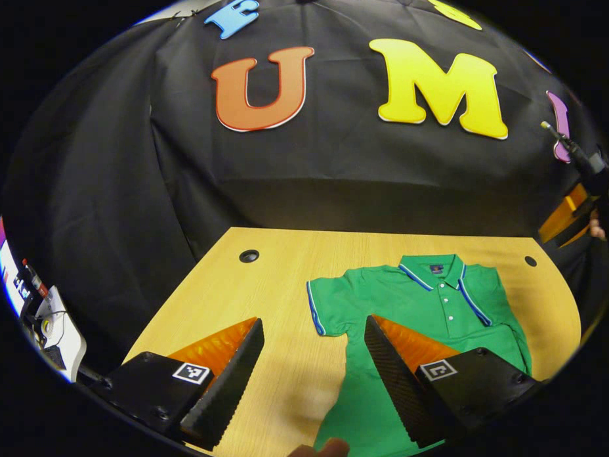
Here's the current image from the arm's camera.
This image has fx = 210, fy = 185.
Measured from the camera, the shirt located at (423, 297) is 33 cm away.
From the viewpoint of this photo, the point at (307, 306) is 36 cm away.
From the viewpoint of this photo, the point at (355, 287) is 38 cm away.
